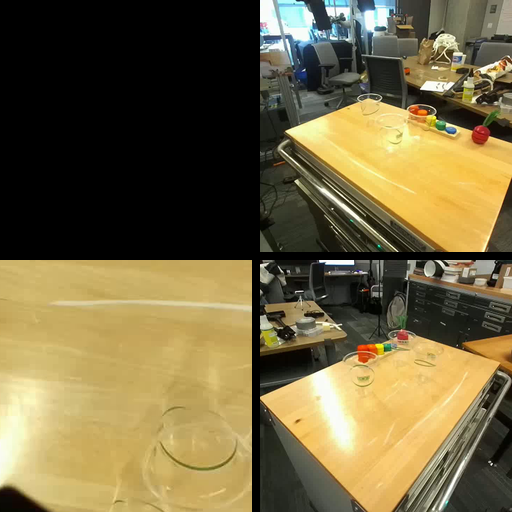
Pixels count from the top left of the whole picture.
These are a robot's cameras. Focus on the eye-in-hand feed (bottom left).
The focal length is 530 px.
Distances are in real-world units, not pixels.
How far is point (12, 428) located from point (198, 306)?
0.24 meters

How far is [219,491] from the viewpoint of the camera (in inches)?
24.10

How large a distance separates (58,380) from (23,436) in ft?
0.28

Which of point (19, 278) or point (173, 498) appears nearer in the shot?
point (19, 278)

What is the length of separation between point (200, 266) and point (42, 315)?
15.5cm

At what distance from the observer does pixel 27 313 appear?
525 mm

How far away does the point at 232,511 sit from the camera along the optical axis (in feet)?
2.05

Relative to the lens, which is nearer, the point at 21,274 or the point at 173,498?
the point at 21,274

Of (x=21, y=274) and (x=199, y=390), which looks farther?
(x=199, y=390)

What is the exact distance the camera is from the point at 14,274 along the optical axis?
50.8 centimetres

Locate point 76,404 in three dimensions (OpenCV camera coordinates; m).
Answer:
(-0.054, 0.019, 0.569)

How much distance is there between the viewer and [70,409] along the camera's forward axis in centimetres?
57.2

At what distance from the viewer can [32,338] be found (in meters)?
0.54

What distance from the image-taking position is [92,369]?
0.55 metres

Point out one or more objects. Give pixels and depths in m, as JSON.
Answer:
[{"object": "cup", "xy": [200, 480], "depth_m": 0.607}]

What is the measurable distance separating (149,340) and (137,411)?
82 mm

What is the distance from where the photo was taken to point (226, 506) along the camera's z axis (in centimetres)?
62.1

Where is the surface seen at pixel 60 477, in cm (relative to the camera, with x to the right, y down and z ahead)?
(-7.7, 10.7, 61.6)
